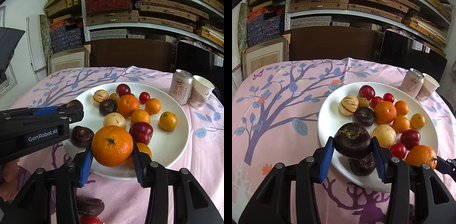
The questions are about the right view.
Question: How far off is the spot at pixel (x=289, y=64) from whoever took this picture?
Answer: approx. 372 mm

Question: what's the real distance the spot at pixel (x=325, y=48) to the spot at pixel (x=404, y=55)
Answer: approx. 762 mm

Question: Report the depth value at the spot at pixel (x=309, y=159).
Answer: approx. 78 mm

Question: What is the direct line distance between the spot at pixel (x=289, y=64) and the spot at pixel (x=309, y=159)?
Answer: approx. 430 mm

